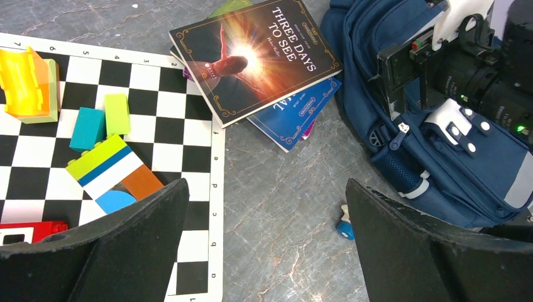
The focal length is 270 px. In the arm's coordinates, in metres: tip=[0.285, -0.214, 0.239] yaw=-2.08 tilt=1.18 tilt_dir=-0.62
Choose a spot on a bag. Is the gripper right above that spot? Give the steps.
Bag: at (459, 175)
Where the gripper would land: (224, 213)
Gap right in the image ≈ 0.327 m
Gap up in the image ≈ 0.052 m
Image right, in the arm's axes = (cos(yaw), sin(yaw)) = (cos(-2.08), sin(-2.08)) = (-0.487, -0.873)
Image up, in the arm's axes = (-sin(yaw), cos(yaw)) = (0.873, -0.487)
Move = gap right × image right + gap up × image up = 0.327 × (-0.487, -0.873) + 0.052 × (0.873, -0.487) = (-0.114, -0.311) m
Goal = tip + move = (0.285, -0.214) + (-0.114, -0.311) = (0.171, -0.525) m
Length of the move = √((-0.114)² + (-0.311)²) = 0.331 m
Lined up (within 0.02 m)? 0.331 ≥ 0.02, so no
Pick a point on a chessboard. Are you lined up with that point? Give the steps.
Chessboard: at (175, 138)
Where the gripper would land: (224, 213)
Gap right in the image ≈ -0.070 m
Gap up in the image ≈ 0.096 m
Image right, in the arm's axes = (cos(yaw), sin(yaw)) = (cos(-2.08), sin(-2.08)) = (-0.487, -0.873)
Image up, in the arm's axes = (-sin(yaw), cos(yaw)) = (0.873, -0.487)
Move = gap right × image right + gap up × image up = -0.070 × (-0.487, -0.873) + 0.096 × (0.873, -0.487) = (0.118, 0.014) m
Goal = tip + move = (0.285, -0.214) + (0.118, 0.014) = (0.403, -0.200) m
Length of the move = √(0.118² + 0.014²) = 0.119 m
Lined up (within 0.02 m)? 0.119 ≥ 0.02, so no
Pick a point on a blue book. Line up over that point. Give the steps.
Blue book: at (283, 119)
Where the gripper would land: (224, 213)
Gap right in the image ≈ 0.073 m
Gap up in the image ≈ 0.126 m
Image right, in the arm's axes = (cos(yaw), sin(yaw)) = (cos(-2.08), sin(-2.08)) = (-0.487, -0.873)
Image up, in the arm's axes = (-sin(yaw), cos(yaw)) = (0.873, -0.487)
Move = gap right × image right + gap up × image up = 0.073 × (-0.487, -0.873) + 0.126 × (0.873, -0.487) = (0.074, -0.125) m
Goal = tip + move = (0.285, -0.214) + (0.074, -0.125) = (0.359, -0.339) m
Length of the move = √(0.074² + (-0.125)²) = 0.145 m
Lined up before moving (within 0.02 m)? 0.145 ≥ 0.02, so no
